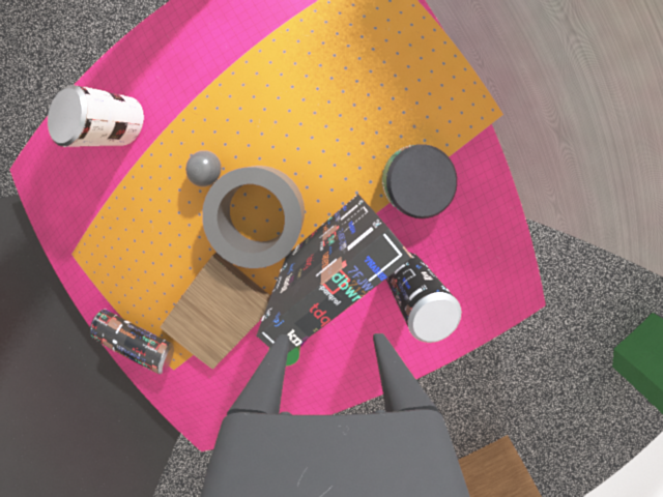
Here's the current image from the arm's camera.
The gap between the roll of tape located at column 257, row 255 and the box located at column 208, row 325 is 21mm.
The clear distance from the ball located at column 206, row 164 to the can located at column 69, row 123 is 93mm.
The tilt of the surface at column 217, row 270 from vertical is 90°.
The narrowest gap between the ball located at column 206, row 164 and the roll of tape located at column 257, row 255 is 6mm.
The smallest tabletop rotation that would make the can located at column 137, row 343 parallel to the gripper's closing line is 24°.
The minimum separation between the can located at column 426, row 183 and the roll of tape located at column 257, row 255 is 96mm.
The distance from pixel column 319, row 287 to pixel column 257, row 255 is 159mm.
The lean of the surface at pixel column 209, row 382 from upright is 90°.
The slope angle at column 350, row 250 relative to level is 90°.
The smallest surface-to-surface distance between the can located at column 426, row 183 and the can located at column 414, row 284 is 48mm.
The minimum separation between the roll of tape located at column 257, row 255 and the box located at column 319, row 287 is 7mm.
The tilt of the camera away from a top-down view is 17°.
